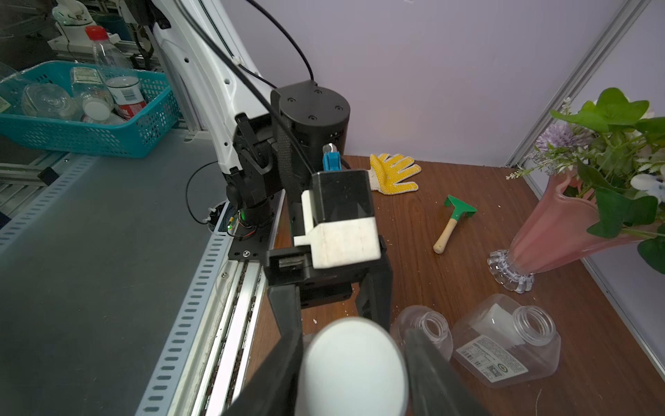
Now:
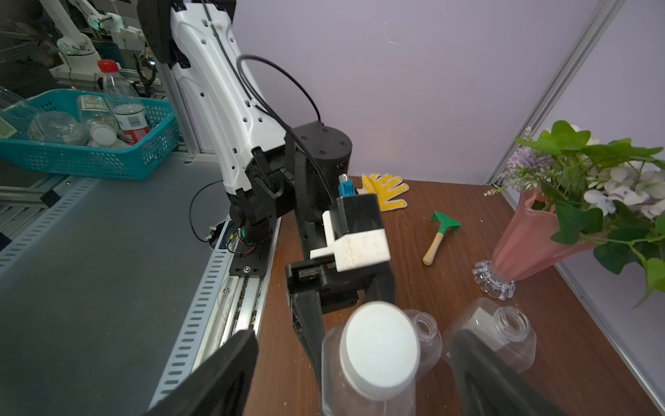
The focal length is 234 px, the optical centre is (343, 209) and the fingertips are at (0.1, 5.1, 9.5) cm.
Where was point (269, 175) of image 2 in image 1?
[256, 146]
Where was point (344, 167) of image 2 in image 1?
[339, 138]
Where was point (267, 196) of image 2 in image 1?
[254, 171]
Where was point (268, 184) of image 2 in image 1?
[255, 158]
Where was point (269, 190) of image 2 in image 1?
[257, 165]
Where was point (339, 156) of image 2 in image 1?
[333, 123]
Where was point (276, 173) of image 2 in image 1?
[263, 144]
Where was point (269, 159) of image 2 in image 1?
[257, 128]
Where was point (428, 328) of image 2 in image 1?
[438, 328]
